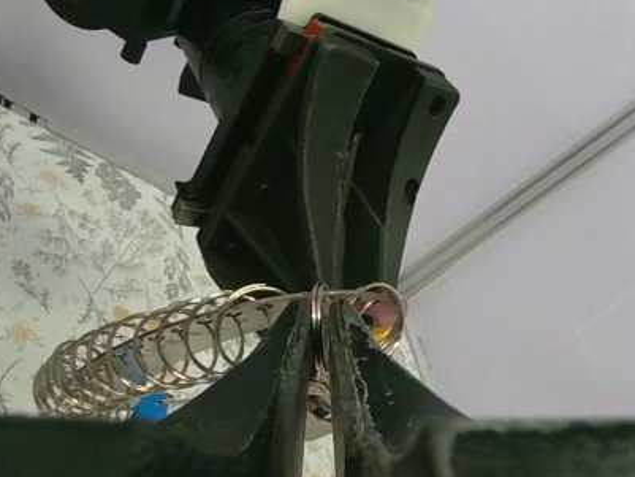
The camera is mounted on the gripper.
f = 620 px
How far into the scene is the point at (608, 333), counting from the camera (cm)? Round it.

80

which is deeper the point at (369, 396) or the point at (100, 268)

point at (100, 268)

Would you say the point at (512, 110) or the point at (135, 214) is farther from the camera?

point at (512, 110)

